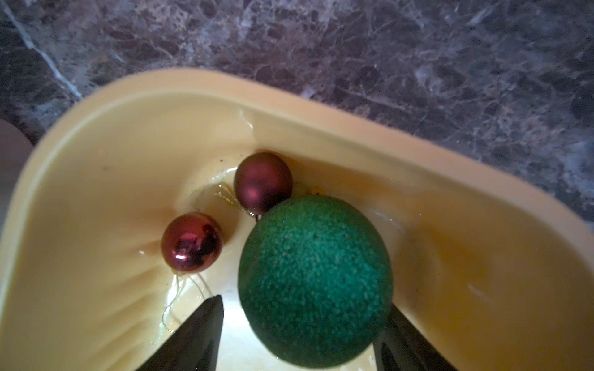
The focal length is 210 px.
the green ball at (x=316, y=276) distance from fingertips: 3.8 centimetres
